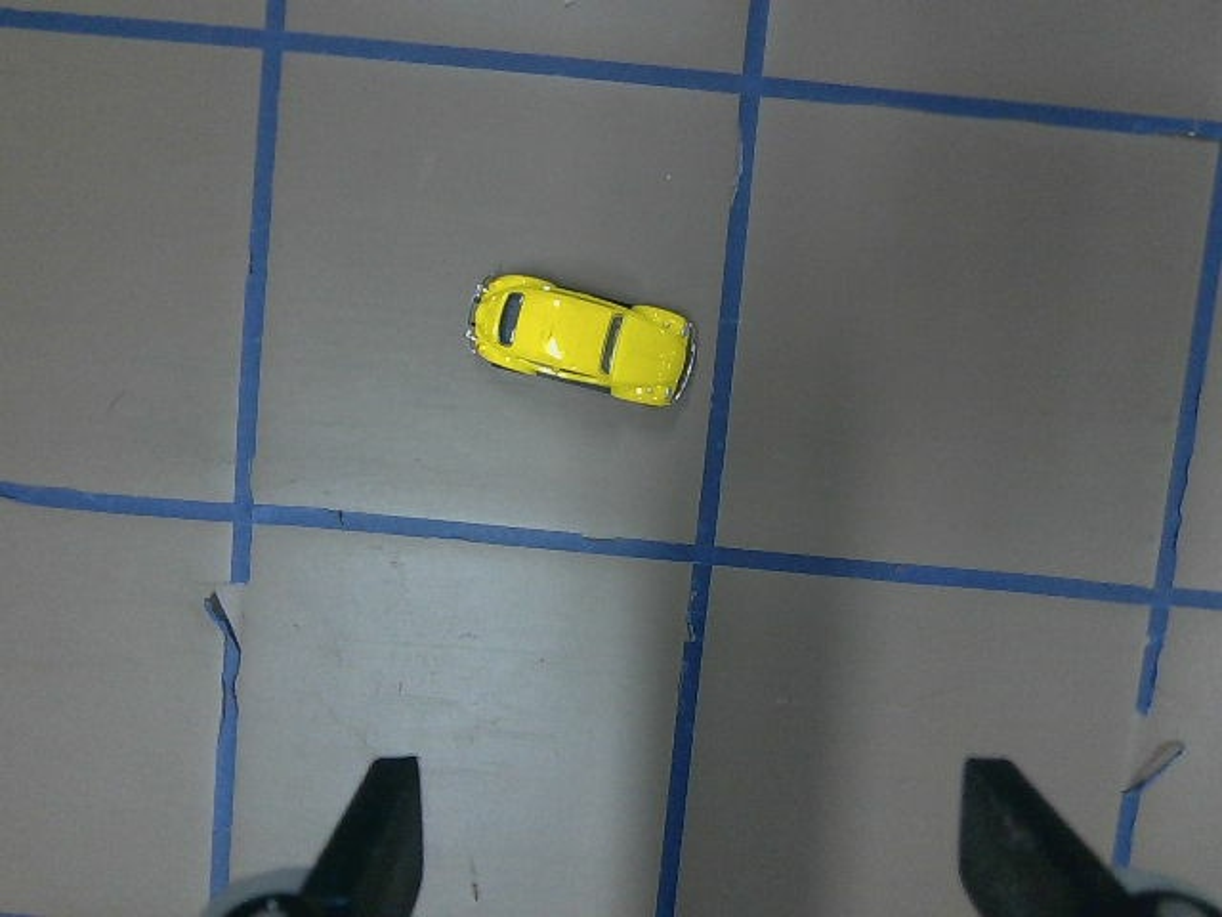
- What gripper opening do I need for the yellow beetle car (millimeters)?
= 43
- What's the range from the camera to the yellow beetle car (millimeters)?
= 427
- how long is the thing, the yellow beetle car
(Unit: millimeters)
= 113
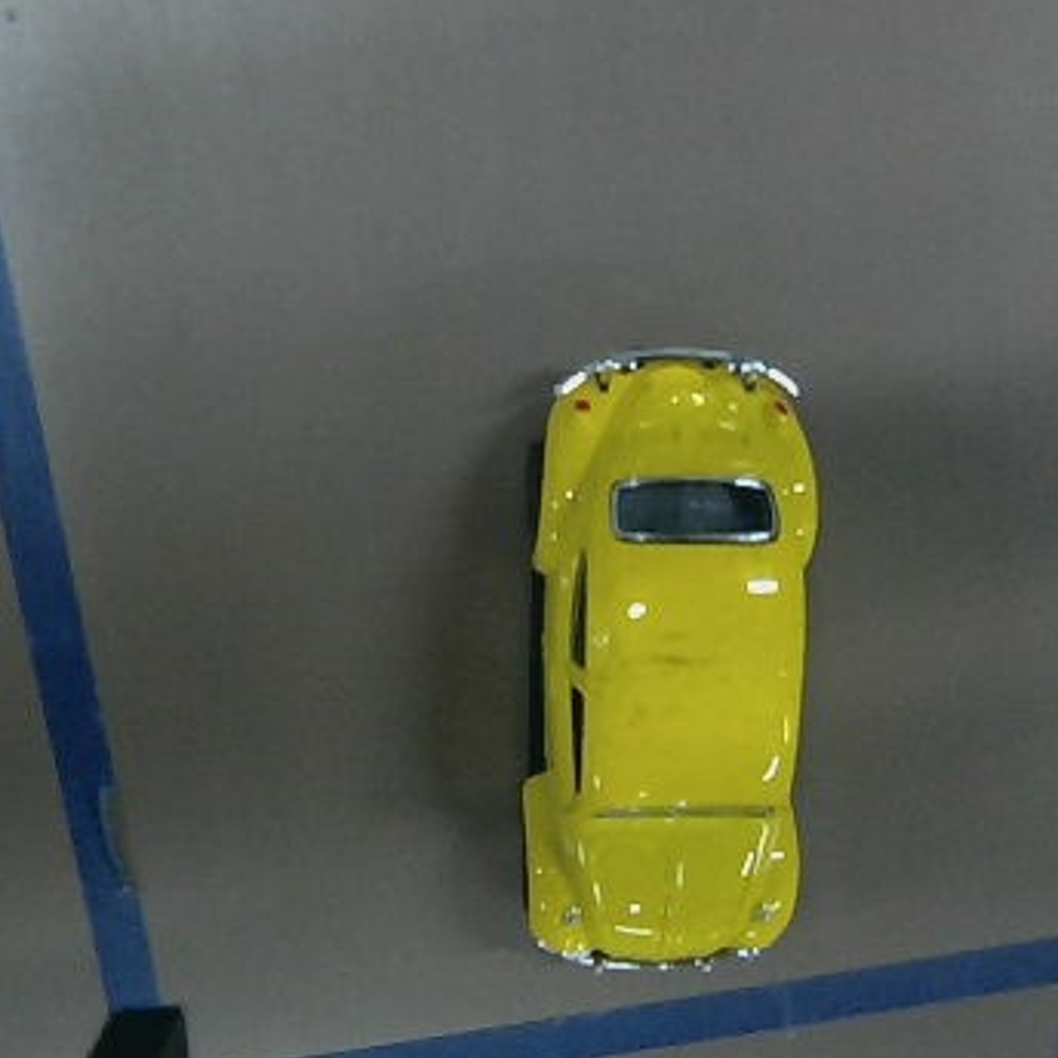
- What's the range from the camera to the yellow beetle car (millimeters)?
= 201
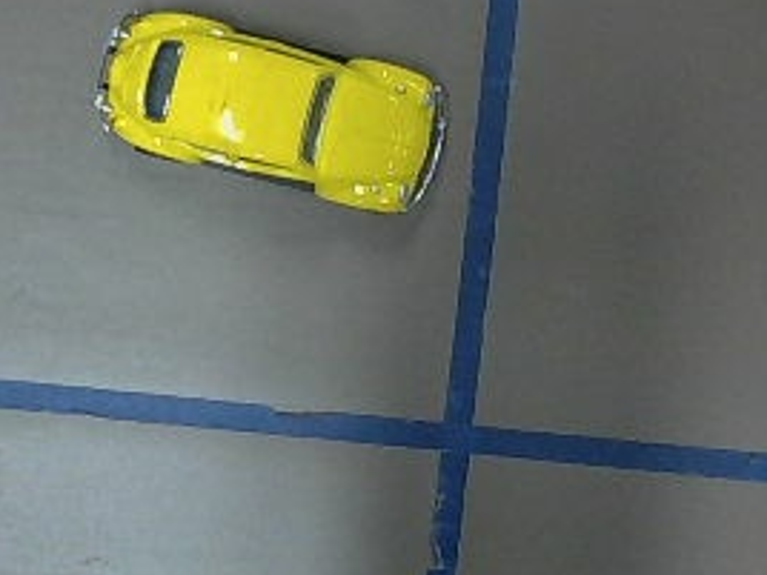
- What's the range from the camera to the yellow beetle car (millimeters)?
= 420
